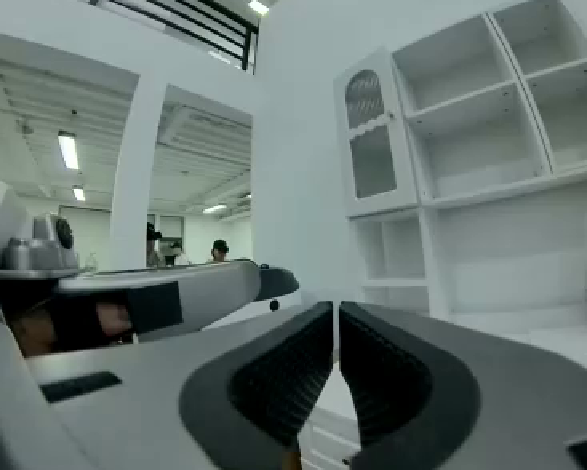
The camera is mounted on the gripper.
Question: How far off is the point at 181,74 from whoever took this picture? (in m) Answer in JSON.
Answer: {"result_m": 1.59}

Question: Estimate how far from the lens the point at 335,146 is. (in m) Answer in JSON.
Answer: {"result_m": 1.28}

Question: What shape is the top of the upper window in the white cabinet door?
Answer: The top of the window is a rounded arch.

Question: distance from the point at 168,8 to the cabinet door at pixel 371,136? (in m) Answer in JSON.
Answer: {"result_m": 2.54}

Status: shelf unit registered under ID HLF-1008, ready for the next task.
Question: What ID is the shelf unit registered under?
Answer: The shelf unit is registered under ID HLF-1008.

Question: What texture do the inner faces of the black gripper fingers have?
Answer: A ridged, bumpy texture

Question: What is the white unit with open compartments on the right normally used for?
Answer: It is normally used for storing or displaying household items.

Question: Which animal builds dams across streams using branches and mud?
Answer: Beavers build dams across streams using branches and mud.

